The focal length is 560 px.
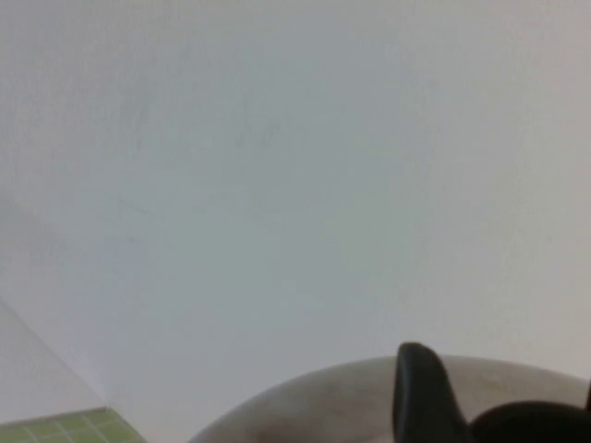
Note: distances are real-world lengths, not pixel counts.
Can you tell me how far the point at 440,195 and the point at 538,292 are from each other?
9.9cm

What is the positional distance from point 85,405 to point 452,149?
1.915 feet

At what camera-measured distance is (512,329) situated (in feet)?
1.338

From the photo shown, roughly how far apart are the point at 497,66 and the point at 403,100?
0.074 meters

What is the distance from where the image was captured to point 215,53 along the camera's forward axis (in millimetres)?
549

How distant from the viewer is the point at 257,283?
553mm

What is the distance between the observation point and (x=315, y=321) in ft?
1.694

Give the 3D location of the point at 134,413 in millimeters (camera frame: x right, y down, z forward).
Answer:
(-197, 222, 697)

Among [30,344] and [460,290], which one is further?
[30,344]

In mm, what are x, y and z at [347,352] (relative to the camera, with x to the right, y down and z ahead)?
(48, 105, 497)

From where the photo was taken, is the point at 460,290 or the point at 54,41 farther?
the point at 54,41

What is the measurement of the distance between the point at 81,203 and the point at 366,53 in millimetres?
430

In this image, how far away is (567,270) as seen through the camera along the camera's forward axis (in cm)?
38.4

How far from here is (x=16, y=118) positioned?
30.74 inches

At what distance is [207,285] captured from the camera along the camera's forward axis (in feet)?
1.952

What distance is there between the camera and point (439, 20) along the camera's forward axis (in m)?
0.413
